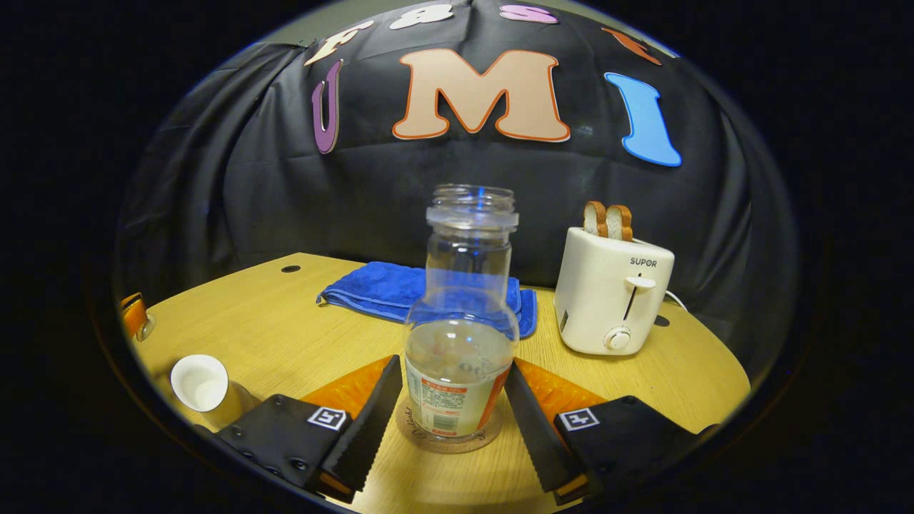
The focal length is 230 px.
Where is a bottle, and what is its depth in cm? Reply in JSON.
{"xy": [461, 320], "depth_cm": 9.7}
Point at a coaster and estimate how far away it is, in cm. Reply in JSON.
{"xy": [410, 429], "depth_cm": 13.3}
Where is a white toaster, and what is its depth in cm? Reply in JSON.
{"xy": [614, 273], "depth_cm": 20.5}
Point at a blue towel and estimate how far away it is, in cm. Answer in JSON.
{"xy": [382, 288], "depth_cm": 38.8}
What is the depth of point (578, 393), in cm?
8.6
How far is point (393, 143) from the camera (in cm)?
43.5
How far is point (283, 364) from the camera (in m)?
0.185
